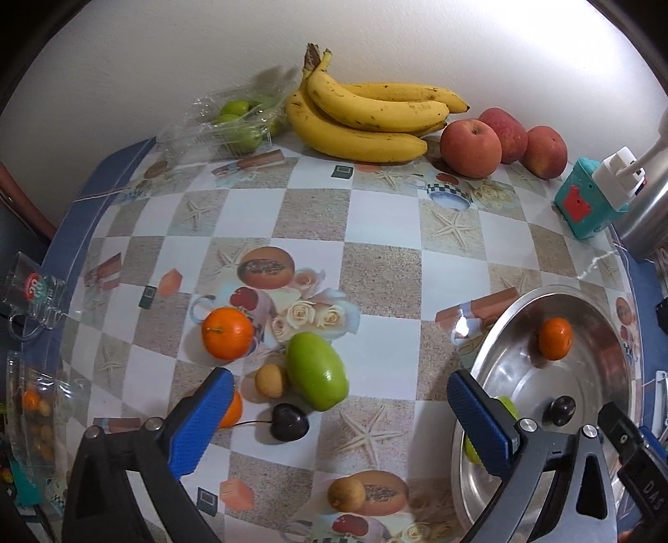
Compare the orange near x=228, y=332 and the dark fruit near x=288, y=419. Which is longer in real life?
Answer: the orange
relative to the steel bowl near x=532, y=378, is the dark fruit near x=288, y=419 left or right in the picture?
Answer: left
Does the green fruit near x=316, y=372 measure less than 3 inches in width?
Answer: yes
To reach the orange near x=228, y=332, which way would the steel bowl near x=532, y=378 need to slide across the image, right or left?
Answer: left
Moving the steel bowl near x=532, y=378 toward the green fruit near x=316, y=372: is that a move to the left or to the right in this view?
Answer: left
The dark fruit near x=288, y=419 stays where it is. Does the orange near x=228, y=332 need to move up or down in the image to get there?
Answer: down
